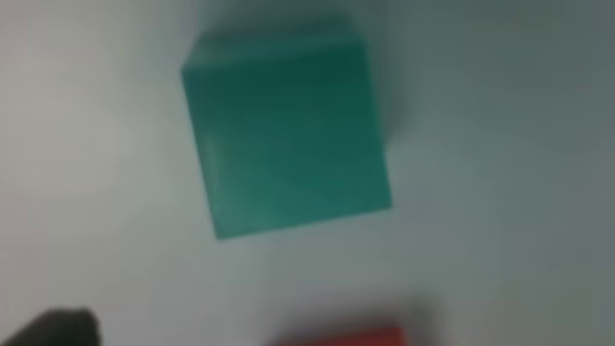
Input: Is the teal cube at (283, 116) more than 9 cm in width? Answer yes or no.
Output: No.
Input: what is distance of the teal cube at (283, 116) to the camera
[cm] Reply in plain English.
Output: In camera coordinates, the teal cube at (283, 116) has a depth of 20 cm.
